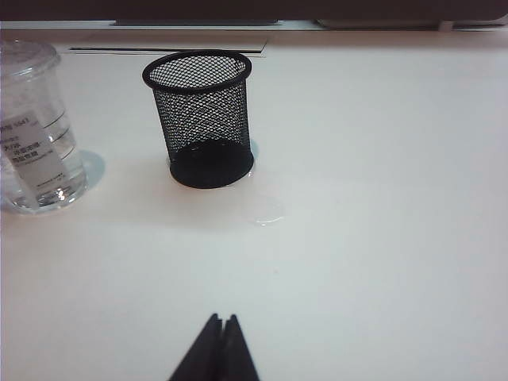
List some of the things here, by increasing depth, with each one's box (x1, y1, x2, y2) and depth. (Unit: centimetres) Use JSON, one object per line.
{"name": "black mesh pen holder", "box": [143, 50, 254, 188], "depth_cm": 27.8}
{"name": "clear plastic cup", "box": [0, 40, 87, 214], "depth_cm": 29.4}

